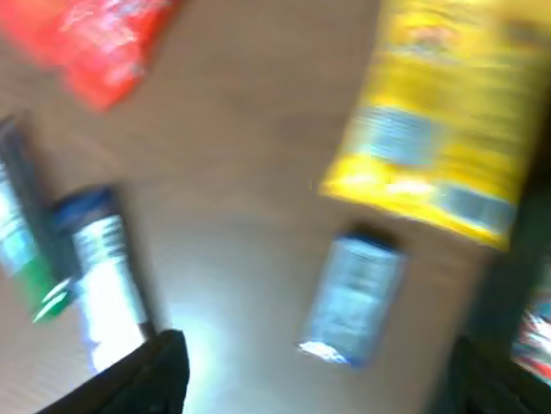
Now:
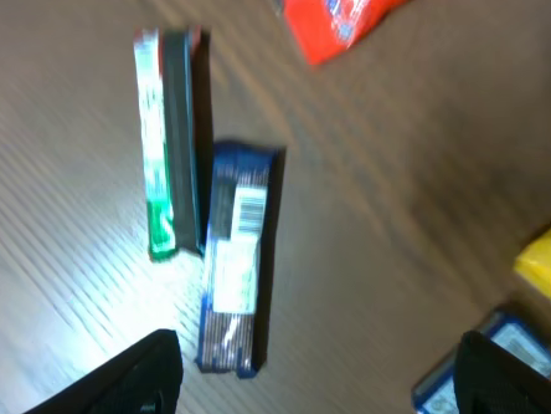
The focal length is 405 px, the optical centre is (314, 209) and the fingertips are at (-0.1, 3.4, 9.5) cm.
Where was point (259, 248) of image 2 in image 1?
[129, 262]
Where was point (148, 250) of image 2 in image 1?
[34, 318]
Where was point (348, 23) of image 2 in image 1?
[121, 65]
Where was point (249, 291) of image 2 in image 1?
[134, 302]
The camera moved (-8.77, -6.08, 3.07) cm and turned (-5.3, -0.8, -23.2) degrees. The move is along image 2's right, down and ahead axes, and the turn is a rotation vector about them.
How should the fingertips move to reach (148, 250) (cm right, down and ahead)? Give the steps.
Match in image 1: (34, 318)
Lens distortion: small
With the camera's turn undone = (34, 318) rotated by (5.3, 0.8, 23.2) degrees = (32, 164)
Disparity in x = 32 − 148 = -116 px
Pixels from centre = 32 − 314 = -282 px
Depth = (focal length × move right − pixels from centre × move ahead) / disparity = (405 × (-8.77) − (-282) × 3.07) / (-116) = (-3551.85 − (-865.74)) / (-116) = -2686.11 / (-116) = 23.2 cm
Right of the camera = (x − centre x) × depth / focal length = (148 − 314) × 23.2 / 405 = -9.5 cm
Down from the camera = (y − centre y) × depth / focal length = (250 − 209) × 23.2 / 405 = 2.3 cm
Offset = (right, down, depth) − fingertips = (-9.5, 2.3, 23.2) − (-0.1, 3.4, 9.5) = (-9.4, -1.1, 13.7) cm
If I closed now, would that point be between the fingertips? no
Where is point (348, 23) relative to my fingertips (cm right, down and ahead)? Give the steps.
Match in image 1: (121, 65)
Lens distortion: small
With the camera's turn undone = (121, 65) rotated by (5.3, 0.8, 23.2) degrees = (202, -44)
Disparity in x = 202 − 348 = -146 px
Pixels from centre = 202 − 314 = -112 px
Depth = (focal length × move right − pixels from centre × move ahead) / disparity = (405 × (-8.77) − (-112) × 3.07) / (-146) = (-3551.85 − (-343.84)) / (-146) = -3208.01 / (-146) = 22.0 cm
Right of the camera = (x − centre x) × depth / focal length = (348 − 314) × 22.0 / 405 = 1.8 cm
Down from the camera = (y − centre y) × depth / focal length = (23 − 209) × 22.0 / 405 = -10.1 cm
Offset = (right, down, depth) − fingertips = (1.8, -10.1, 22.0) − (-0.1, 3.4, 9.5) = (1.9, -13.5, 12.5) cm
If I closed now, would that point be between the fingertips? no
